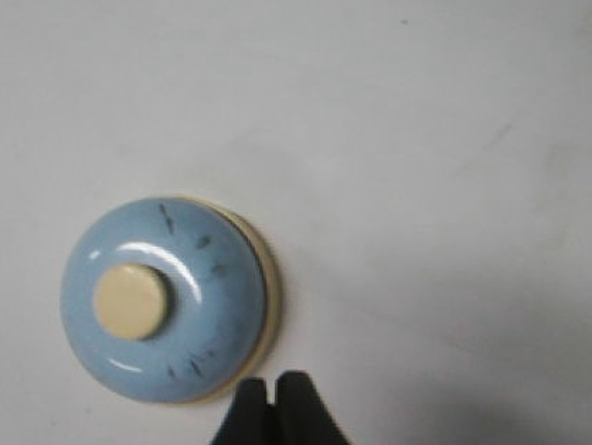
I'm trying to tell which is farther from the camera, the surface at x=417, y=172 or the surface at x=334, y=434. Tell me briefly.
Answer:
The surface at x=417, y=172 is further away.
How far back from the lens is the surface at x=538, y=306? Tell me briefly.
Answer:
Looks like 8.2in.
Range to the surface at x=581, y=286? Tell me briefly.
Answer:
Approximately 8.2in.
